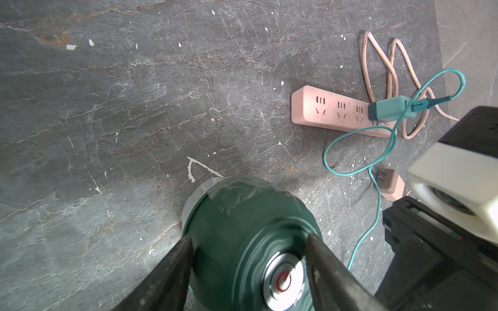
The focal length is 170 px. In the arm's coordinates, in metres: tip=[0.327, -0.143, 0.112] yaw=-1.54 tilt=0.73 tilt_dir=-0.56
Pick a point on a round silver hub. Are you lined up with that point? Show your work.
Round silver hub: at (283, 280)
Spot straight below the gripper: (248, 247)
Gap right in the image ≈ 0.012 m
Gap up in the image ≈ -0.012 m
Image right, in the arm's axes = (cos(yaw), sin(yaw)) = (cos(-1.54), sin(-1.54)) = (0.031, -1.000)
Image up, in the arm's axes = (-sin(yaw), cos(yaw)) = (1.000, 0.031)
Move = gap right * image right + gap up * image up = 0.012 * (0.031, -1.000) + (-0.012) * (1.000, 0.031) = (-0.012, -0.012) m
Goal = tip + move = (0.327, -0.143) + (-0.012, -0.012) = (0.315, -0.155) m
Distance to move = sqrt((-0.012)^2 + (-0.012)^2) = 0.017 m
Lined up (within 0.02 m)? 0.017 < 0.02, so yes
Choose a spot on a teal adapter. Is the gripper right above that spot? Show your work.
Teal adapter: at (390, 108)
Spot straight below the gripper: (248, 247)
Gap right in the image ≈ 0.247 m
Gap up in the image ≈ 0.121 m
Image right, in the arm's axes = (cos(yaw), sin(yaw)) = (cos(-1.54), sin(-1.54)) = (0.031, -1.000)
Image up, in the arm's axes = (-sin(yaw), cos(yaw)) = (1.000, 0.031)
Move = gap right * image right + gap up * image up = 0.247 * (0.031, -1.000) + 0.121 * (1.000, 0.031) = (0.129, -0.243) m
Goal = tip + move = (0.327, -0.143) + (0.129, -0.243) = (0.456, -0.386) m
Distance to move = sqrt(0.129^2 + (-0.243)^2) = 0.275 m
Lined up (within 0.02 m)? 0.275 >= 0.02, so no
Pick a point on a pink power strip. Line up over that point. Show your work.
Pink power strip: at (331, 111)
Spot straight below the gripper: (248, 247)
Gap right in the image ≈ 0.162 m
Gap up in the image ≈ 0.114 m
Image right, in the arm's axes = (cos(yaw), sin(yaw)) = (cos(-1.54), sin(-1.54)) = (0.031, -1.000)
Image up, in the arm's axes = (-sin(yaw), cos(yaw)) = (1.000, 0.031)
Move = gap right * image right + gap up * image up = 0.162 * (0.031, -1.000) + 0.114 * (1.000, 0.031) = (0.119, -0.158) m
Goal = tip + move = (0.327, -0.143) + (0.119, -0.158) = (0.446, -0.301) m
Distance to move = sqrt(0.119^2 + (-0.158)^2) = 0.198 m
Lined up already (within 0.02 m)? 0.198 >= 0.02, so no
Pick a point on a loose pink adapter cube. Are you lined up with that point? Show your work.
Loose pink adapter cube: at (390, 184)
Spot straight below the gripper: (248, 247)
Gap right in the image ≈ 0.320 m
Gap up in the image ≈ 0.014 m
Image right, in the arm's axes = (cos(yaw), sin(yaw)) = (cos(-1.54), sin(-1.54)) = (0.031, -1.000)
Image up, in the arm's axes = (-sin(yaw), cos(yaw)) = (1.000, 0.031)
Move = gap right * image right + gap up * image up = 0.320 * (0.031, -1.000) + 0.014 * (1.000, 0.031) = (0.024, -0.320) m
Goal = tip + move = (0.327, -0.143) + (0.024, -0.320) = (0.351, -0.463) m
Distance to move = sqrt(0.024^2 + (-0.320)^2) = 0.321 m
Lined up (within 0.02 m)? 0.321 >= 0.02, so no
